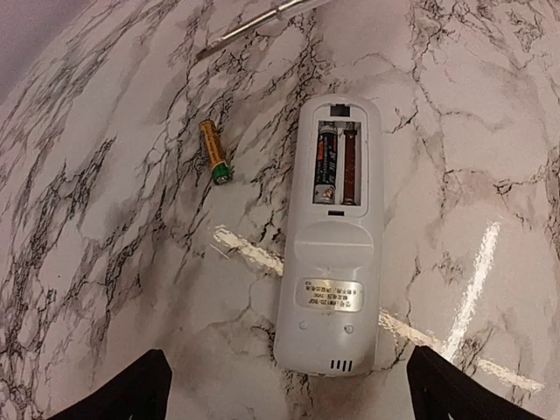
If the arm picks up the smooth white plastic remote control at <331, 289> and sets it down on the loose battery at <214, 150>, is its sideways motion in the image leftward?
yes
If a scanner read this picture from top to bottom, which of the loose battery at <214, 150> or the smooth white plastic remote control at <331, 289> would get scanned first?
the loose battery
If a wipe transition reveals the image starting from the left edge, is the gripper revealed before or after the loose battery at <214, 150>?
after
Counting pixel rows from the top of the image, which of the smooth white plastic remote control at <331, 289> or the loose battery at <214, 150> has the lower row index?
the loose battery
